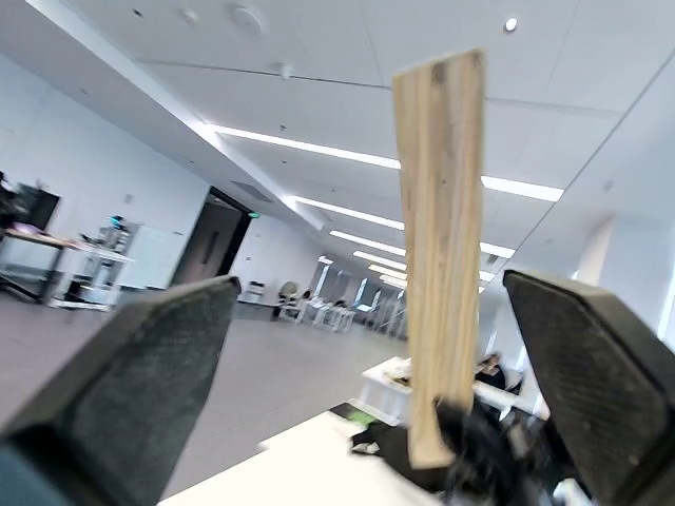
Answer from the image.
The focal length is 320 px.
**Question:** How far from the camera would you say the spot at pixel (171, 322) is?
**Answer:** 6.3 cm.

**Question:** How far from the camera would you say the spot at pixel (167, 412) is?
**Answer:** 6.1 cm.

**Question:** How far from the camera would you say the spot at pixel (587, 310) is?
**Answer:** 6.2 cm.

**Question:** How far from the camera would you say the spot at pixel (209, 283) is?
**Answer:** 7.9 cm.

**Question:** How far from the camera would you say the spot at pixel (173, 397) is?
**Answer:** 6.2 cm.

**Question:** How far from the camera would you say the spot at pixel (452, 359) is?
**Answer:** 22.1 cm.

